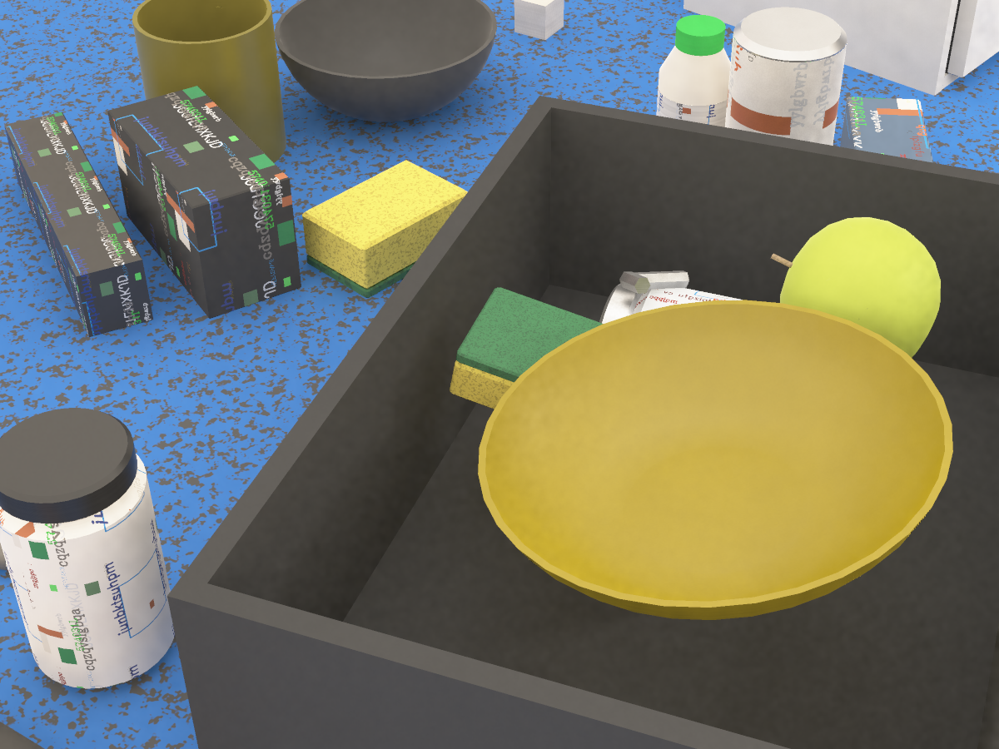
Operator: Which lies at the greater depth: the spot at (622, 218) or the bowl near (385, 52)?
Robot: The bowl near (385, 52)
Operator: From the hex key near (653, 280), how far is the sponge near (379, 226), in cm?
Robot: 19.7 cm
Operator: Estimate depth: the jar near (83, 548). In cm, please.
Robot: 62.5 cm
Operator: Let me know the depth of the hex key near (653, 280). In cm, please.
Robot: 78.1 cm
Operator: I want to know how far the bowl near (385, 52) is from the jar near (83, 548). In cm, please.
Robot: 59.9 cm
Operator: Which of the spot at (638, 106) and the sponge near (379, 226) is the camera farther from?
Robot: The spot at (638, 106)
